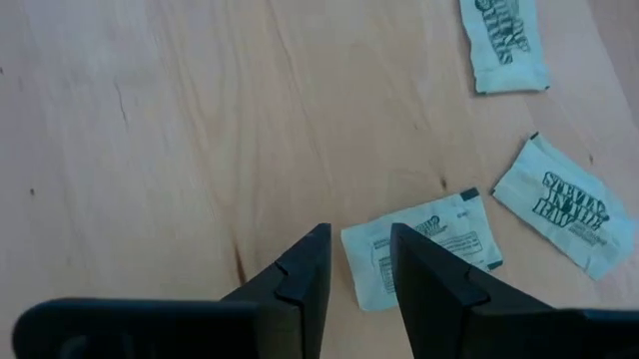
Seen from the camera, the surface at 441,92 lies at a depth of 14.2 cm.
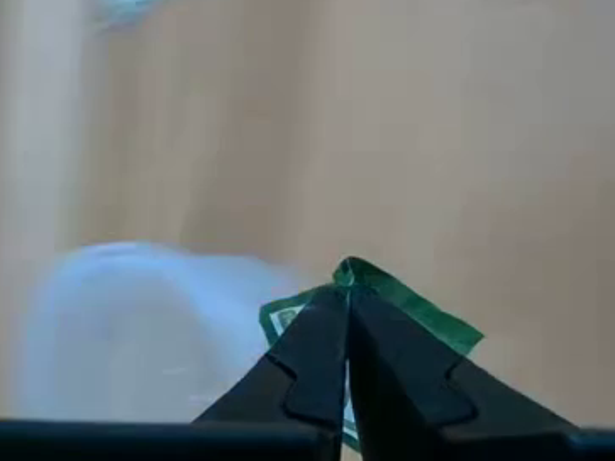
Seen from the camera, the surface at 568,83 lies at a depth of 20.3 cm.
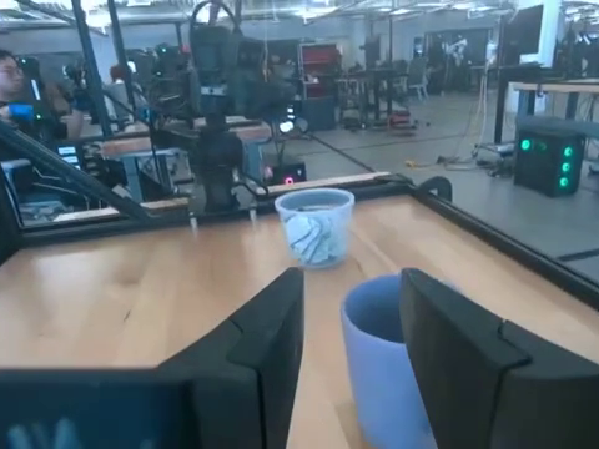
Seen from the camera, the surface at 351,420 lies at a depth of 29.8 cm.
